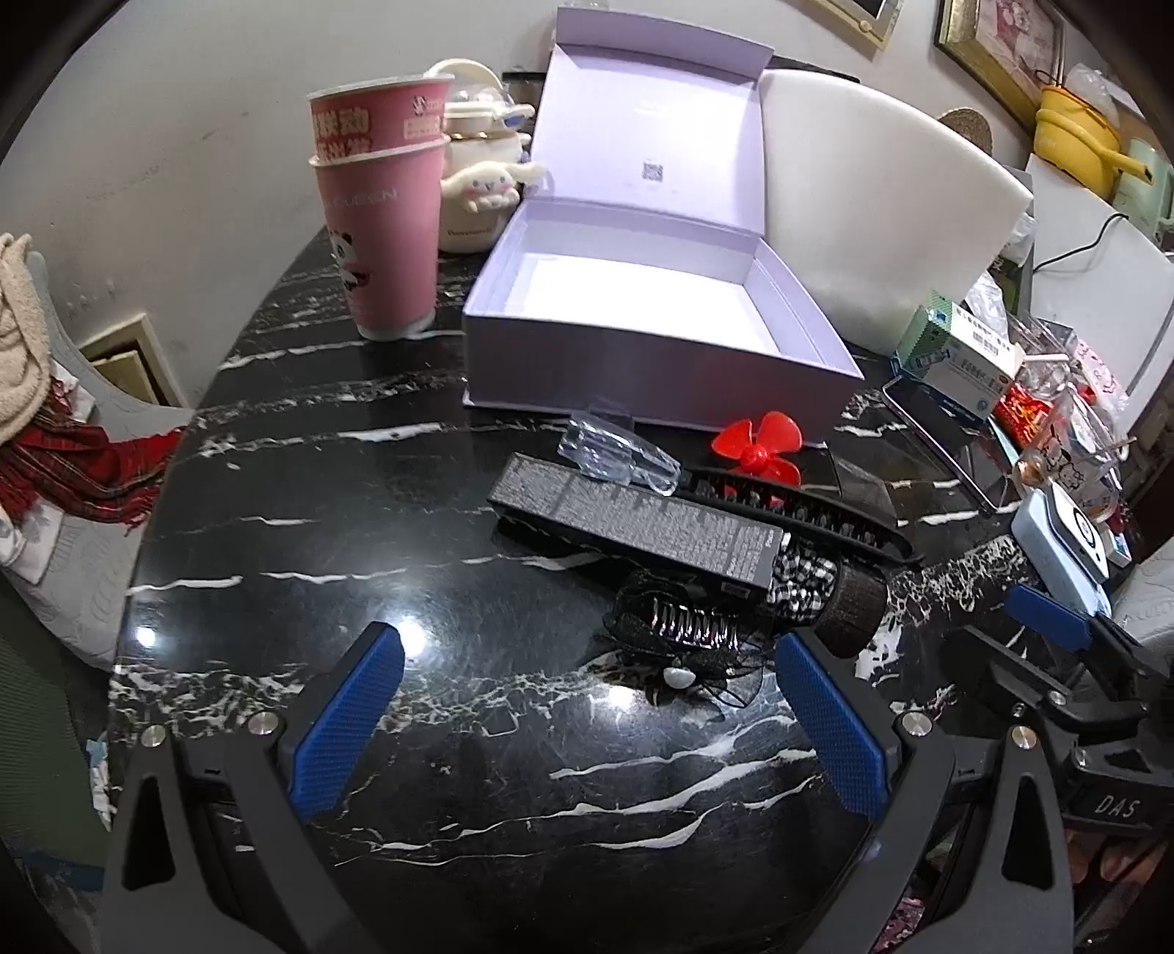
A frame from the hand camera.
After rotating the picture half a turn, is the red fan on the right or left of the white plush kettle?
Left.
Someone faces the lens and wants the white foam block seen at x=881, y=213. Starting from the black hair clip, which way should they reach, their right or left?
Left.
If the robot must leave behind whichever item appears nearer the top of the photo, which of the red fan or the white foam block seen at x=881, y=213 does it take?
The red fan.
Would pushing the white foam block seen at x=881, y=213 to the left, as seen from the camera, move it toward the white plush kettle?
Yes.
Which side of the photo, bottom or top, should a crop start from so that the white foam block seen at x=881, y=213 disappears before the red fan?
Top.
